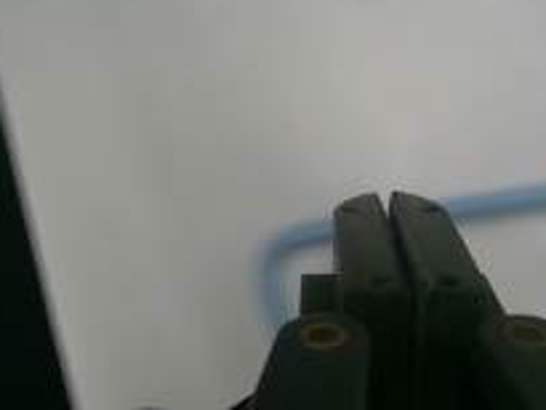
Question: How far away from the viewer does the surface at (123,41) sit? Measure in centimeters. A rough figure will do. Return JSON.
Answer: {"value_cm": 17}

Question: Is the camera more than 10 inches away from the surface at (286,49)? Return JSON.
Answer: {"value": false}

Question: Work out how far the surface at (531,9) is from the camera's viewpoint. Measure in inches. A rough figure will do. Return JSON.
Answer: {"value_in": 5}

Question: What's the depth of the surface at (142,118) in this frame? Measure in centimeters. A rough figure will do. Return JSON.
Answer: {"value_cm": 16}

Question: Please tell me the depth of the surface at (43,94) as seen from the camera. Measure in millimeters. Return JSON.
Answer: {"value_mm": 170}

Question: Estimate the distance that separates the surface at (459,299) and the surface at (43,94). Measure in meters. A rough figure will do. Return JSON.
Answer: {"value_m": 0.14}

